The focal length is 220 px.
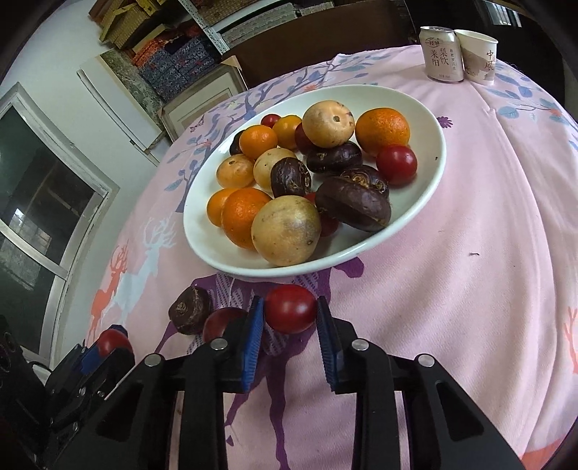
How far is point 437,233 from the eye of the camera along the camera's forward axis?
12.7cm

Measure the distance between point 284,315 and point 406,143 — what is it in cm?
15.2

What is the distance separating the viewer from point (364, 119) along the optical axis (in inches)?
5.75

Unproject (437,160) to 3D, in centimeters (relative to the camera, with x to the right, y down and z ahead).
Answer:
(9.7, -5.7, 11.5)

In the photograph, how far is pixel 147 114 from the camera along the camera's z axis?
3.441 ft

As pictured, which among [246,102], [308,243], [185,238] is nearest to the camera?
[308,243]

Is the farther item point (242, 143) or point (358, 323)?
point (242, 143)

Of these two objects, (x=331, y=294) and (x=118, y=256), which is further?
(x=118, y=256)

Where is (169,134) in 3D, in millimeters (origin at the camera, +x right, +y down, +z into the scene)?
(-798, -737, 1174)

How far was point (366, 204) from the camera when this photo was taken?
9.7 cm

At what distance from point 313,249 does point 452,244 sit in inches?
3.69

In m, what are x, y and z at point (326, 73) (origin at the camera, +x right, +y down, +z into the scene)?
(0.070, -0.338, 0.334)

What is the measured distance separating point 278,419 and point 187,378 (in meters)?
0.092

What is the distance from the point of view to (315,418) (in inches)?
4.13

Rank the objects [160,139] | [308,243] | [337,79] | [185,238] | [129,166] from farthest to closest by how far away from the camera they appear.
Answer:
[160,139]
[129,166]
[337,79]
[185,238]
[308,243]

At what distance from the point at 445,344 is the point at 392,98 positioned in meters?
0.224

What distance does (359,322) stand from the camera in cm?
12.6

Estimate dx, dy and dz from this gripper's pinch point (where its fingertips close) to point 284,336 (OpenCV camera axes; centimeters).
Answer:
(-0.5, 2.4, 1.4)

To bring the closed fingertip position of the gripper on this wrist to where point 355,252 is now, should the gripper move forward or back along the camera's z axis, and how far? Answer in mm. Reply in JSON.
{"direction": "back", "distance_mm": 20}

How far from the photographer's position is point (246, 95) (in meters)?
0.440

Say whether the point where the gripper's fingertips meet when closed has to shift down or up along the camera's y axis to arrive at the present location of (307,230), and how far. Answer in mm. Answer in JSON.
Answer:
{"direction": "up", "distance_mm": 45}

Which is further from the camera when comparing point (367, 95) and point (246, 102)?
point (246, 102)

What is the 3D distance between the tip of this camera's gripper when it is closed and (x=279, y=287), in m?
0.015

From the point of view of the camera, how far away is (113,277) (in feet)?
0.988

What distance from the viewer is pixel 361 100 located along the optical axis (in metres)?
0.208

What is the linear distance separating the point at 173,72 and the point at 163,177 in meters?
1.175

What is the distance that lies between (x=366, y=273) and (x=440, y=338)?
0.065 meters
